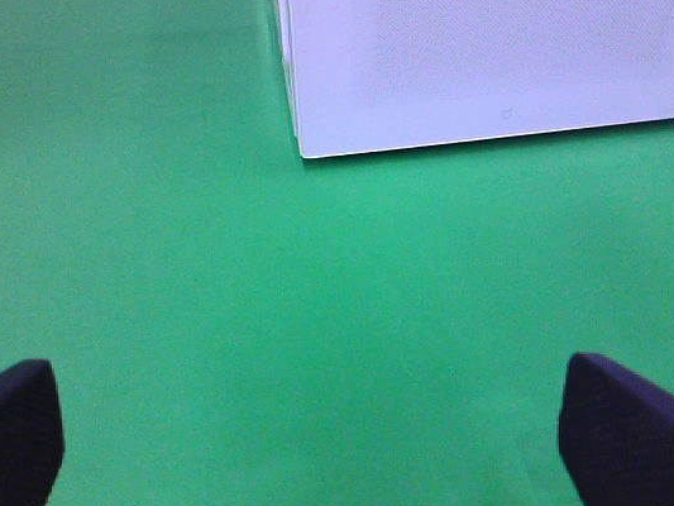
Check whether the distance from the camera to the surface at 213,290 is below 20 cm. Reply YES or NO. NO
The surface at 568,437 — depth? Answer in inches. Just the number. 5
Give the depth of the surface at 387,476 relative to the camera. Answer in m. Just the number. 0.37
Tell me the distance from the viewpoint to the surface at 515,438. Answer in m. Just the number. 0.39
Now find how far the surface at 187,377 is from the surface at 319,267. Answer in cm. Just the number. 13
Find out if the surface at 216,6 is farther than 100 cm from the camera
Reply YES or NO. NO
